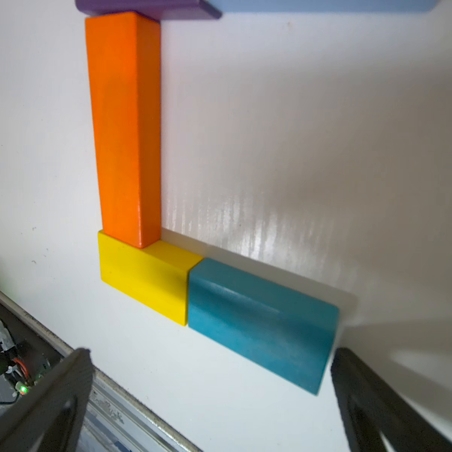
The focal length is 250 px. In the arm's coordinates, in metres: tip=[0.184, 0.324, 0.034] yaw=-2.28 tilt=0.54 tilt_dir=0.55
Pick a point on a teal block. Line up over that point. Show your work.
Teal block: pixel (261, 324)
Spot straight below the gripper: (228, 337)
Offset right in the image: about 0.014 m
Offset up in the image: about 0.012 m
Image right, in the arm's axes = (cos(yaw), sin(yaw)) = (cos(-2.28), sin(-2.28)) = (-0.651, -0.759)
Image up, in the arm's axes = (-sin(yaw), cos(yaw)) = (0.759, -0.651)
Move = offset right * image right + offset up * image up = 0.014 * (-0.651, -0.759) + 0.012 * (0.759, -0.651) = (0.000, -0.018) m
Target = tip + move = (0.184, 0.324) + (0.000, -0.018) = (0.184, 0.306) m
Length of the move = sqrt(0.000^2 + (-0.018)^2) = 0.018 m
Lined up to begin with (within 0.02 m)? 0.018 < 0.02, so yes
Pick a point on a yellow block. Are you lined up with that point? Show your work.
Yellow block: pixel (144, 281)
Spot straight below the gripper: (228, 337)
Offset right in the image: about -0.047 m
Offset up in the image: about 0.012 m
Image right, in the arm's axes = (cos(yaw), sin(yaw)) = (cos(-2.28), sin(-2.28)) = (-0.651, -0.759)
Image up, in the arm's axes = (-sin(yaw), cos(yaw)) = (0.759, -0.651)
Move = offset right * image right + offset up * image up = -0.047 * (-0.651, -0.759) + 0.012 * (0.759, -0.651) = (0.040, 0.028) m
Target = tip + move = (0.184, 0.324) + (0.040, 0.028) = (0.224, 0.352) m
Length of the move = sqrt(0.040^2 + 0.028^2) = 0.049 m
Lined up (within 0.02 m)? 0.049 >= 0.02, so no
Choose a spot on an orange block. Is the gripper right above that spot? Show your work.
Orange block: pixel (124, 129)
Spot straight below the gripper: (228, 337)
Offset right in the image: about -0.050 m
Offset up in the image: about 0.080 m
Image right, in the arm's axes = (cos(yaw), sin(yaw)) = (cos(-2.28), sin(-2.28)) = (-0.651, -0.759)
Image up, in the arm's axes = (-sin(yaw), cos(yaw)) = (0.759, -0.651)
Move = offset right * image right + offset up * image up = -0.050 * (-0.651, -0.759) + 0.080 * (0.759, -0.651) = (0.093, -0.014) m
Target = tip + move = (0.184, 0.324) + (0.093, -0.014) = (0.277, 0.310) m
Length of the move = sqrt(0.093^2 + (-0.014)^2) = 0.094 m
Lined up (within 0.02 m)? 0.094 >= 0.02, so no
